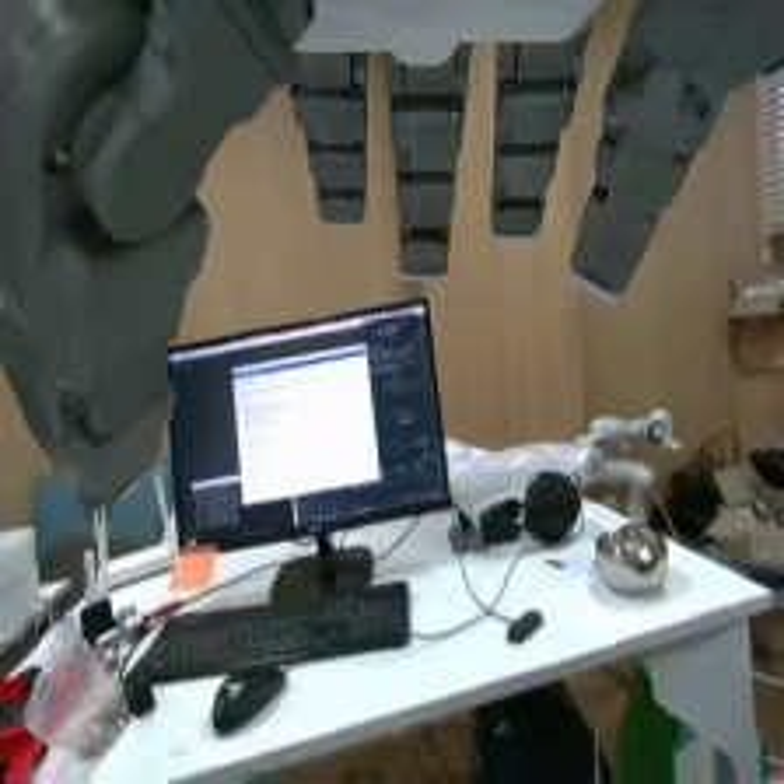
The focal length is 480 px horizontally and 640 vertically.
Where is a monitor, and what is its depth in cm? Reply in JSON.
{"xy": [313, 425], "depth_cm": 96.4}
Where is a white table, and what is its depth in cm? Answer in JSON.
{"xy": [575, 614], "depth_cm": 72.4}
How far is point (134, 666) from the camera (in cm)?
75.8
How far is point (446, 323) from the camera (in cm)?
256.1
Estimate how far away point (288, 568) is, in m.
1.011
